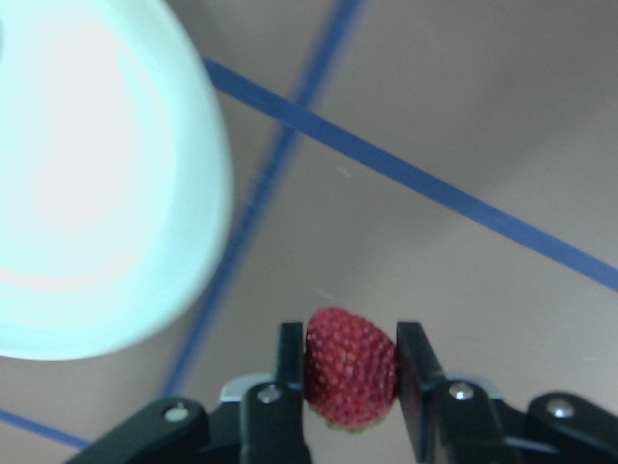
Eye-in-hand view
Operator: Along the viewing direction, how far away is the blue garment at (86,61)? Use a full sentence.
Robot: I can't find the blue garment in this picture.
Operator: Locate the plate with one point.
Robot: (75,184)
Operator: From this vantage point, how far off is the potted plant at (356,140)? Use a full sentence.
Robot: I can't find the potted plant in this picture.
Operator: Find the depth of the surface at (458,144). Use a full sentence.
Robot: Along the camera's viewing axis, the surface at (458,144) is 8.5 inches out.
